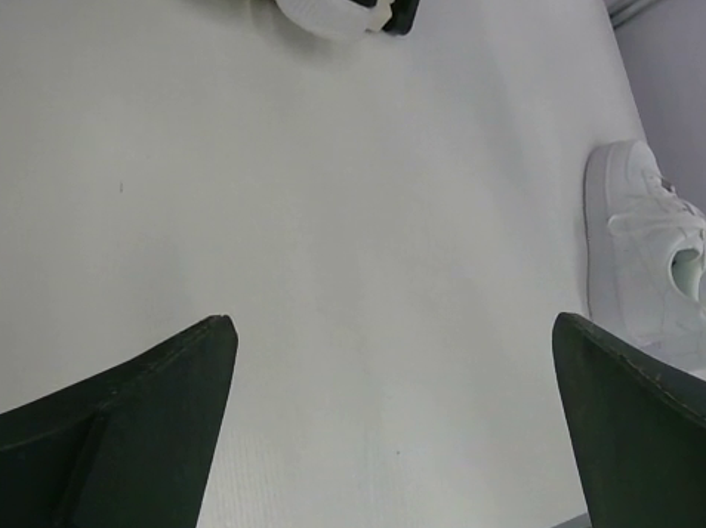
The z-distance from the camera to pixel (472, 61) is 62.1 cm.
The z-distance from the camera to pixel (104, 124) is 36.2 cm.
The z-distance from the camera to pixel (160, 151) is 37.8 cm.
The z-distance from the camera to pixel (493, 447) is 47.3 cm.
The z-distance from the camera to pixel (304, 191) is 43.5 cm.
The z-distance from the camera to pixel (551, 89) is 70.4 cm.
